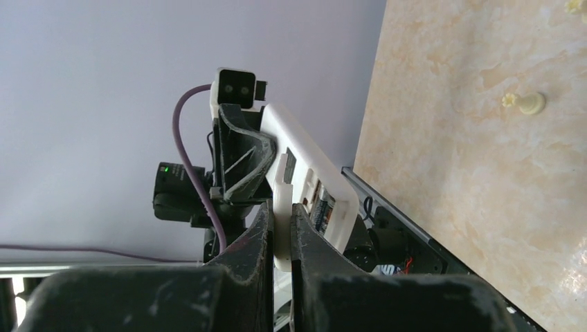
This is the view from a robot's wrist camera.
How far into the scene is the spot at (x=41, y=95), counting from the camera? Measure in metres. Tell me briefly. About 0.595 m.
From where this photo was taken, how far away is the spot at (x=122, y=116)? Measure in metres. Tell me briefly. The depth is 0.640 m.
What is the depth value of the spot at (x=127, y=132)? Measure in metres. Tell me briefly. 0.653 m, roughly.
